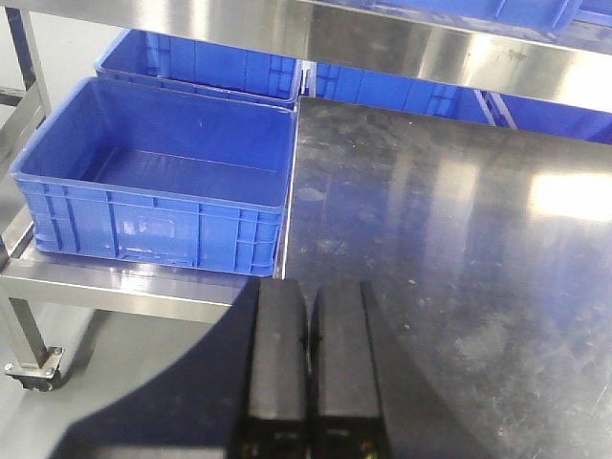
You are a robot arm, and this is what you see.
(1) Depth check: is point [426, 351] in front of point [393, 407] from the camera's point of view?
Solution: No.
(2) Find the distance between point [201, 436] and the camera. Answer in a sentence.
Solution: I'd estimate 6.2 centimetres.
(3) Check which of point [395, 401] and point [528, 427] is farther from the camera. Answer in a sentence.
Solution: I think point [528, 427].
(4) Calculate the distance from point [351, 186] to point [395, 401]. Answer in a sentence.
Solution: They're about 38.6 centimetres apart.
